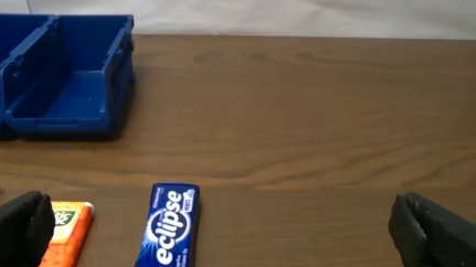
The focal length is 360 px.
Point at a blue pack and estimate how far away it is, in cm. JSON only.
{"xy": [168, 230], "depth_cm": 26.0}
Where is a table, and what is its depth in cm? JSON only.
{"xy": [350, 123], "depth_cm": 41.8}
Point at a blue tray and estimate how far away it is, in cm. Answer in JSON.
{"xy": [9, 78], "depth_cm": 34.4}
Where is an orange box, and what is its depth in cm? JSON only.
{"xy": [72, 224], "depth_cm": 26.9}
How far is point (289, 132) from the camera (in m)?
0.397
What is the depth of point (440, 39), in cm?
64.8
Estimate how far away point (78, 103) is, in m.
0.429
